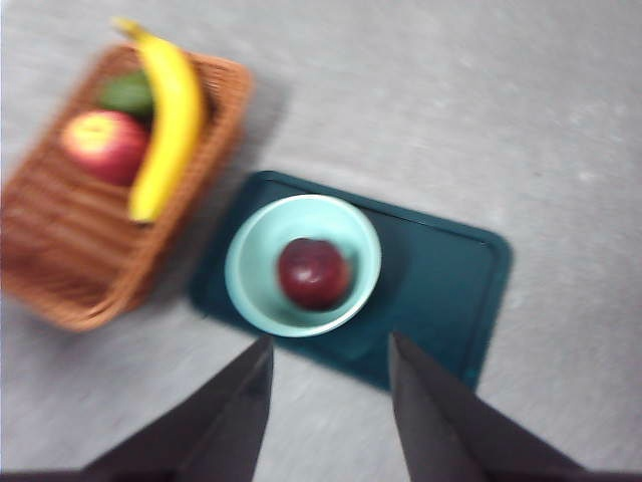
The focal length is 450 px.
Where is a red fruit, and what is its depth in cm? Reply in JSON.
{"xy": [315, 275], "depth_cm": 35.0}
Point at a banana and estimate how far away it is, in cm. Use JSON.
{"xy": [179, 102], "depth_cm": 44.1}
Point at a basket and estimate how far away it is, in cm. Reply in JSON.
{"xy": [81, 263], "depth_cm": 45.2}
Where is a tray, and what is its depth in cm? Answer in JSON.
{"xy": [437, 291], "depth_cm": 38.5}
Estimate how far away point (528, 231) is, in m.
0.397
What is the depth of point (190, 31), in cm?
58.5
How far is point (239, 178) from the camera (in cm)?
47.5
